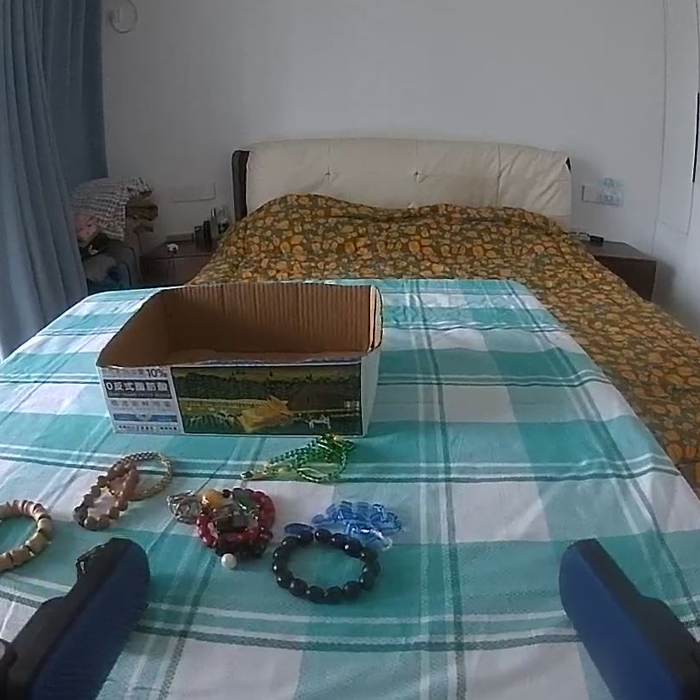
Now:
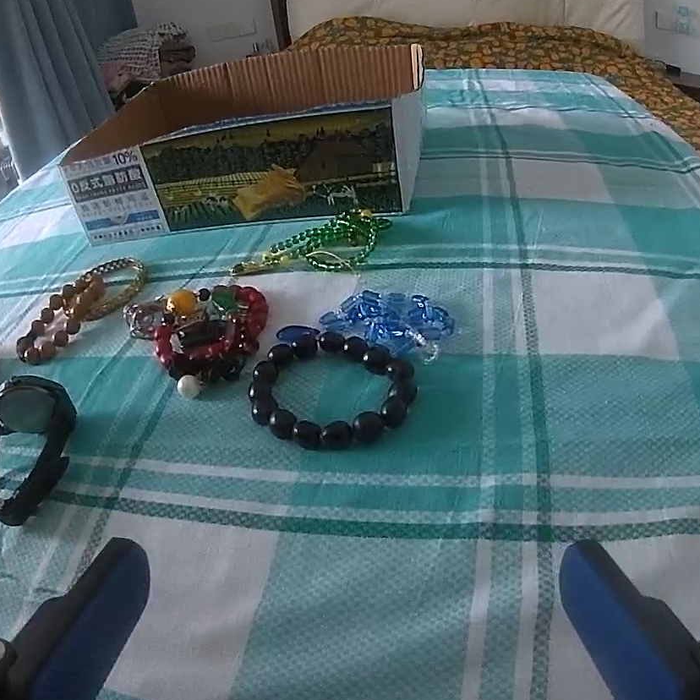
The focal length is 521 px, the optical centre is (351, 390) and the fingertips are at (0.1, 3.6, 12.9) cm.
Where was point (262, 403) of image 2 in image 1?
[283, 574]
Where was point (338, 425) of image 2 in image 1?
[334, 589]
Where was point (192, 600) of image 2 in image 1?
[254, 689]
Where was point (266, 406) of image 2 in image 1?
[286, 576]
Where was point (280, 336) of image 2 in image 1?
[287, 530]
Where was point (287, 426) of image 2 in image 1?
[301, 589]
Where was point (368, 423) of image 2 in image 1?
[352, 588]
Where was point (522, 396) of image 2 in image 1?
[445, 569]
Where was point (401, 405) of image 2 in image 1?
[371, 576]
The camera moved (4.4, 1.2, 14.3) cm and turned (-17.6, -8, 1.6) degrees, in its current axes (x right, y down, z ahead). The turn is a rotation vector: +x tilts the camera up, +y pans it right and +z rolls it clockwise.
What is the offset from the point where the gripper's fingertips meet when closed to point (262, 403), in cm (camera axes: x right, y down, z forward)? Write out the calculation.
In image 1: (283, 574)
Lens distortion: small
With the camera's turn undone = (283, 574) rotated by (17.6, 8, -1.6) degrees = (361, 407)
Shift in x = 361 - 262 = 99 px
Pixels from centre = 361 - 351 = 10 px
Depth = (focal length × move right - pixels from centre × move ahead) / shift = (521 × 4.4 - 10 × 14.3) / 99 = (2292.4 - 143) / 99 = 2149.4 / 99 = 21.7 cm
Right of the camera = (x - centre x) × depth / focal length = (262 - 351) × 21.7 / 521 = -3.7 cm
Down from the camera = (y - centre y) × depth / focal length = (403 - 390) × 21.7 / 521 = 0.5 cm
From the fingertips = (right, down, depth) - fingertips = (-3.7, 0.5, 21.7) - (0.1, 3.6, 12.9) = (-3.8, -3.1, 8.8) cm
Would the fingertips close on that exact spot? no
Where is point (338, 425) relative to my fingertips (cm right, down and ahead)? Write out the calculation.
In image 1: (334, 589)
Lens distortion: small
With the camera's turn undone = (334, 589) rotated by (17.6, 8, -1.6) degrees = (409, 420)
Shift in x = 409 - 338 = 71 px
Pixels from centre = 409 - 351 = 58 px
Depth = (focal length × move right - pixels from centre × move ahead) / shift = (521 × 4.4 - 58 × 14.3) / 71 = (2292.4 - 829.4) / 71 = 1463 / 71 = 20.6 cm
Right of the camera = (x - centre x) × depth / focal length = (338 - 351) × 20.6 / 521 = -0.5 cm
Down from the camera = (y - centre y) × depth / focal length = (425 - 390) × 20.6 / 521 = 1.4 cm
From the fingertips = (right, down, depth) - fingertips = (-0.5, 1.4, 20.6) - (0.1, 3.6, 12.9) = (-0.6, -2.2, 7.7) cm
Would the fingertips close on that exact spot? no
